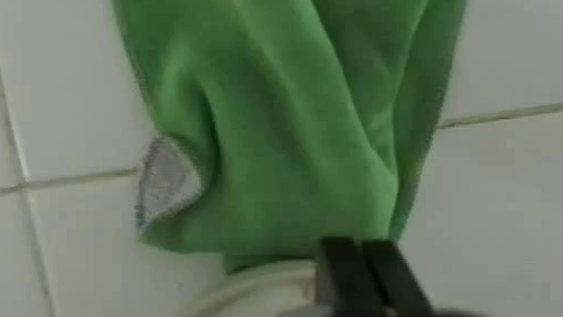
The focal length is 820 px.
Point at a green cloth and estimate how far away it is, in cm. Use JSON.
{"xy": [296, 89], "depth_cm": 27.0}
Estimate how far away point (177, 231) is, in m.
0.303
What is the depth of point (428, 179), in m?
0.321
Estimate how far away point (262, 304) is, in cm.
30.7
